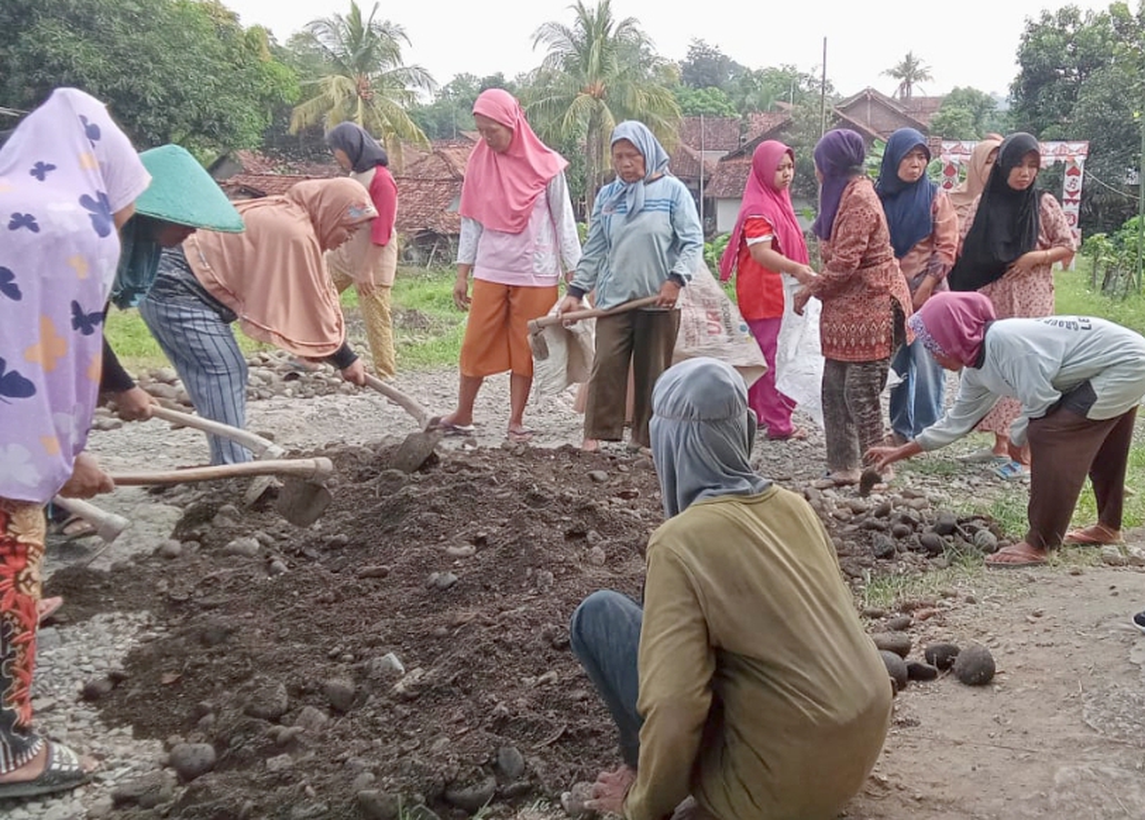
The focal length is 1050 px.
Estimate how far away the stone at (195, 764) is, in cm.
279.3
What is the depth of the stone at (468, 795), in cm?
246.1
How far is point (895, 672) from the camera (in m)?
2.88
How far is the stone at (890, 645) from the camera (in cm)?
303.5
